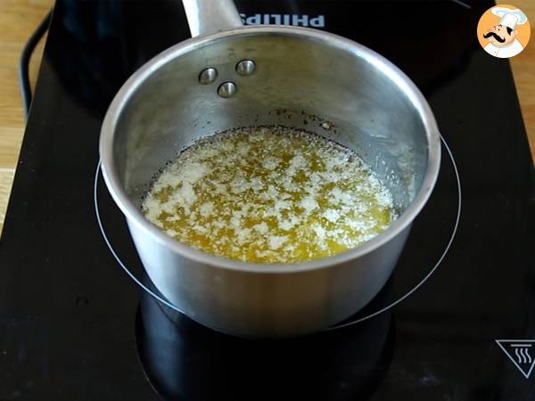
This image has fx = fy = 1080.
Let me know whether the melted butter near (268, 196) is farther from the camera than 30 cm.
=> Yep
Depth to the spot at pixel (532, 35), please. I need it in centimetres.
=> 74.5 cm
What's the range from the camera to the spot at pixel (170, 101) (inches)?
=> 24.4 in
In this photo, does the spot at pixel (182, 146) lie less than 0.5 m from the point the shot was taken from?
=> Nope
